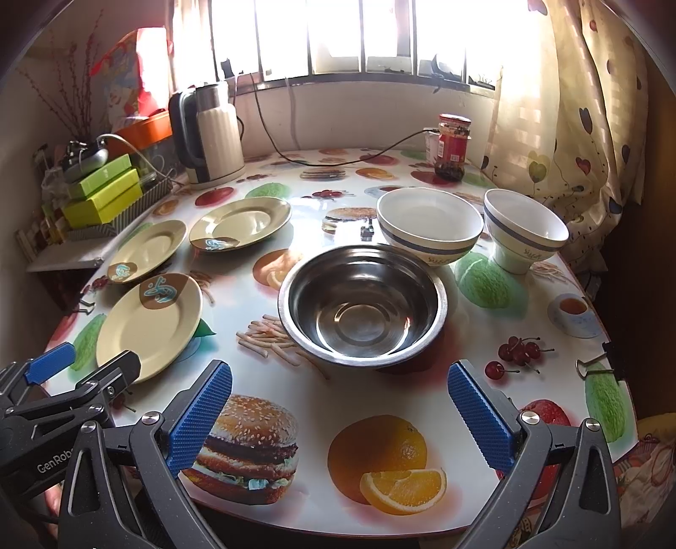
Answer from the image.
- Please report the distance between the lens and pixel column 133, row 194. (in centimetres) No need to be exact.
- The camera is 46 cm from pixel column 133, row 194.
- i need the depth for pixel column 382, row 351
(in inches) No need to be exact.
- 8 in, roughly.
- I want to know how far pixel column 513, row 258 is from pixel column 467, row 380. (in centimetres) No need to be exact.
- That's roughly 22 cm.
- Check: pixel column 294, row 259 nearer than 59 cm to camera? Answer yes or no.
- Yes
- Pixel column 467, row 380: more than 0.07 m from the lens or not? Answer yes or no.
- Yes
